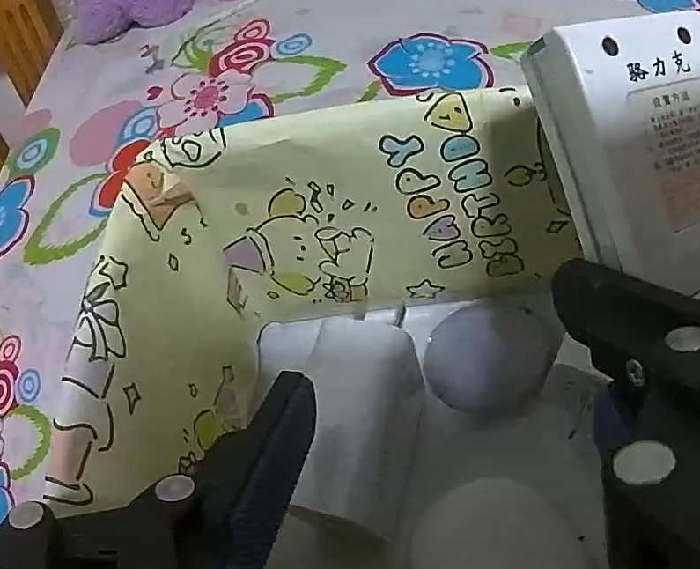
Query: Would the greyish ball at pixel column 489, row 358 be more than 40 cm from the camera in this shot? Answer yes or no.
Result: No.
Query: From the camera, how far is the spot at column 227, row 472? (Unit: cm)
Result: 8.5 cm.
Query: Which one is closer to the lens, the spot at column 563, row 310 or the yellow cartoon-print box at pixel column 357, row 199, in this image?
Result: The spot at column 563, row 310.
